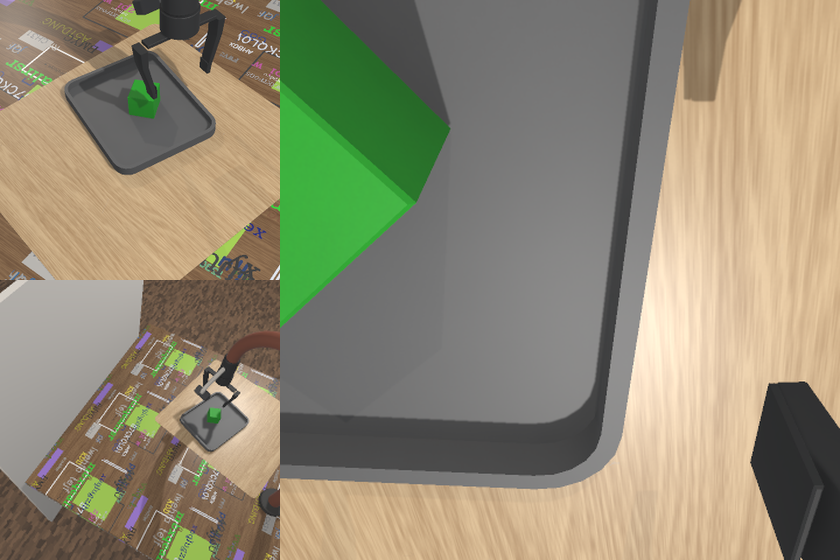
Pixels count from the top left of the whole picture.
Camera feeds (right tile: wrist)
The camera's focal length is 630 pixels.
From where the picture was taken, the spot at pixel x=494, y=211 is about 16 centimetres away.
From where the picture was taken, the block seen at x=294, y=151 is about 11 centimetres away.
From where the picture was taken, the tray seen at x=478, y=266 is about 17 centimetres away.
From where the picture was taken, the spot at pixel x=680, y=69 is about 14 centimetres away.
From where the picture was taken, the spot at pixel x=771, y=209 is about 16 centimetres away.
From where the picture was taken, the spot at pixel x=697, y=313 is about 18 centimetres away.
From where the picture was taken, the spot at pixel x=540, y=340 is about 18 centimetres away.
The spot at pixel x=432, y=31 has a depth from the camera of 13 centimetres.
